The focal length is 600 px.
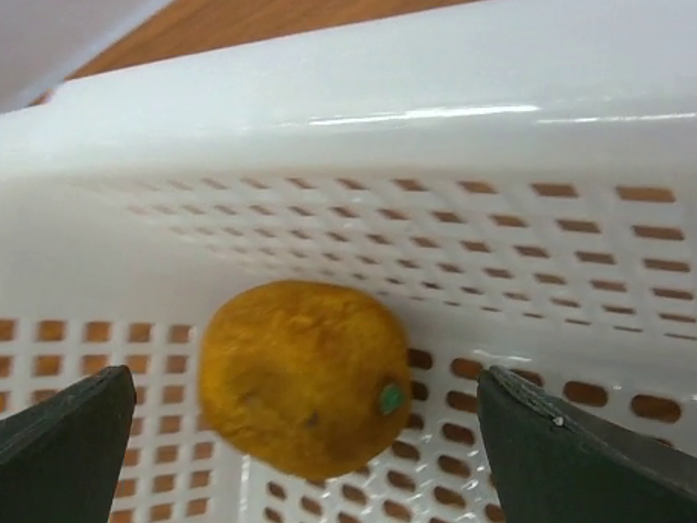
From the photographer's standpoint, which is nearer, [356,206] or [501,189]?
[501,189]

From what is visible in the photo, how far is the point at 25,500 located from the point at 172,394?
105 millimetres

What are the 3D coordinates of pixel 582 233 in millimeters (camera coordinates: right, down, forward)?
(35, -4, 92)

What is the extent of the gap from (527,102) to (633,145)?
1.2 centimetres

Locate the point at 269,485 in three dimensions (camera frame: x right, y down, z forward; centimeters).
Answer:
(-2.8, 8.0, 20.7)

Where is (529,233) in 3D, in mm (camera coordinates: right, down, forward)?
(28, -4, 97)

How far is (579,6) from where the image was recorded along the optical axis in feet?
0.218

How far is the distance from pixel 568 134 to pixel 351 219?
5.2 cm

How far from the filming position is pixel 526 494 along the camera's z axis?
11.5 centimetres

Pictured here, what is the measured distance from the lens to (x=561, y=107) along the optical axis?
6.4 cm

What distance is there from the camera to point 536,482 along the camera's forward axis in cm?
11.0

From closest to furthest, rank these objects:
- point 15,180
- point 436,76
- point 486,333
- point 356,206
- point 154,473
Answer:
point 436,76 < point 356,206 < point 15,180 < point 486,333 < point 154,473

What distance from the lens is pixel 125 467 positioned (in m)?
0.183

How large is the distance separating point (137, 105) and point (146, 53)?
186 mm

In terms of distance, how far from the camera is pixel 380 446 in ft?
0.505

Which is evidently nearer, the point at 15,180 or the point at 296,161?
the point at 296,161

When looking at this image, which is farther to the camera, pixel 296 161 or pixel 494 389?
pixel 494 389

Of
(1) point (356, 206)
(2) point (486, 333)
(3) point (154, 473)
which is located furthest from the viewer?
(3) point (154, 473)

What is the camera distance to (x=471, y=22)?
7.2 cm

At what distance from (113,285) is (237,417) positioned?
55 mm

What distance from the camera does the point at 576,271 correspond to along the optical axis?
109 mm

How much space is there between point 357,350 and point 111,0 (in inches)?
8.12

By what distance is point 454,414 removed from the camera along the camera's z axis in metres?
0.170
